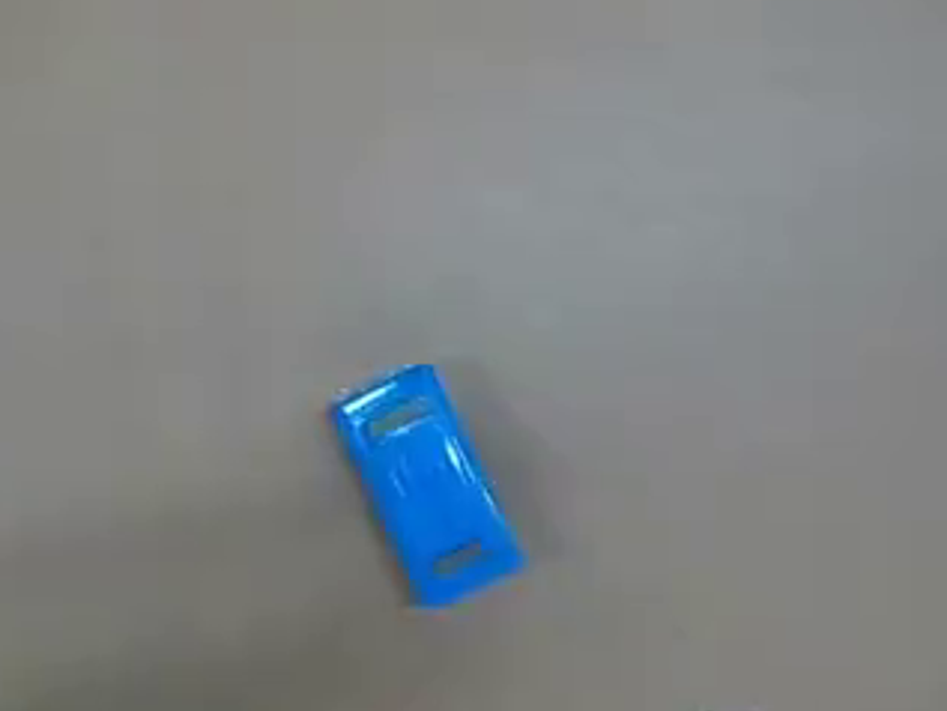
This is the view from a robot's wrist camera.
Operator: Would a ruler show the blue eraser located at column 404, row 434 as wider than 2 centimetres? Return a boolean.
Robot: True
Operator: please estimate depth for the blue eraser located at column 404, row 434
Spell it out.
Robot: Fifty-four centimetres.
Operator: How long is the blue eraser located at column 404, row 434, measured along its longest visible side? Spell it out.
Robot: Eleven centimetres.
